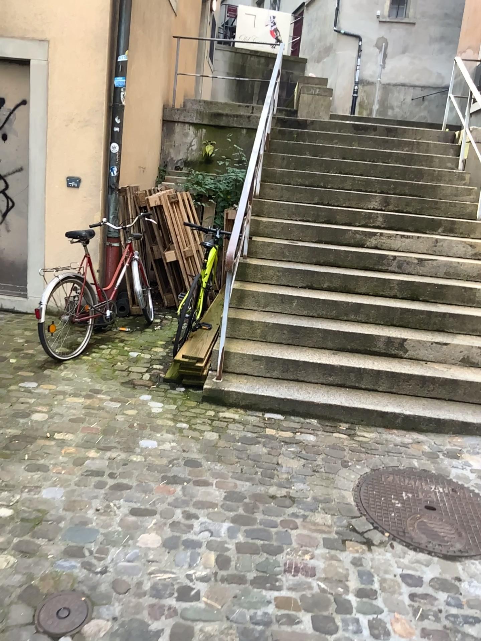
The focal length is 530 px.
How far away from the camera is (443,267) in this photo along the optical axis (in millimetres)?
4750

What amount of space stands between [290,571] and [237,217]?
315cm

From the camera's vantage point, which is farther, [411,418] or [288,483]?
[411,418]

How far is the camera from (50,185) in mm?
4707

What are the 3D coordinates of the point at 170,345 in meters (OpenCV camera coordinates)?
(-0.50, 0.23, 3.85)

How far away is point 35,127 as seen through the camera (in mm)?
4637

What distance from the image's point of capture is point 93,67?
14.7ft

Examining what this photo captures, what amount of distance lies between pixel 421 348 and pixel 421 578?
7.08 ft

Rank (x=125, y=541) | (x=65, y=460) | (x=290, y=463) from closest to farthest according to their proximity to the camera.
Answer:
(x=125, y=541)
(x=65, y=460)
(x=290, y=463)

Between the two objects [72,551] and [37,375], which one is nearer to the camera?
[72,551]

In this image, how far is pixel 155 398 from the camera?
11.5 feet

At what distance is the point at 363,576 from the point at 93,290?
3.07 meters

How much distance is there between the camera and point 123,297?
4719 millimetres

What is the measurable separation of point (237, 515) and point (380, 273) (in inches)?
115

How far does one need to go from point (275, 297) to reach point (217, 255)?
760 mm

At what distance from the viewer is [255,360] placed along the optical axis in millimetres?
3869

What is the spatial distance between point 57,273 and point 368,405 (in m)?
2.98

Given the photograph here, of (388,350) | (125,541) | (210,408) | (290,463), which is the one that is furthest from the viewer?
(388,350)

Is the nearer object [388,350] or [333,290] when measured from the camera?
[388,350]

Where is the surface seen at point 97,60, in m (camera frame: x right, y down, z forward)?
(-1.19, -2.13, 4.47)

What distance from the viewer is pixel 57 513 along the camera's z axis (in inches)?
90.7

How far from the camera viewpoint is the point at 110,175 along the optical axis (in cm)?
474

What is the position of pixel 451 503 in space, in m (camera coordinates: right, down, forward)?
(1.07, 0.96, 2.70)
